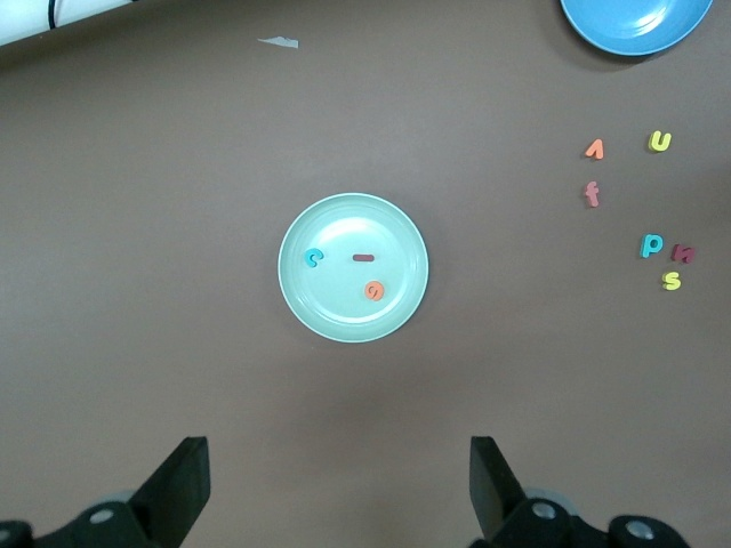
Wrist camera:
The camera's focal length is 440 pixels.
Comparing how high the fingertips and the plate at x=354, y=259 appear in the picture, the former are lower.
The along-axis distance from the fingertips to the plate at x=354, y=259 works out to 438 mm.
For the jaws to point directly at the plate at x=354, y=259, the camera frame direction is up.
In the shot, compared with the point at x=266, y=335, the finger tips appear lower.
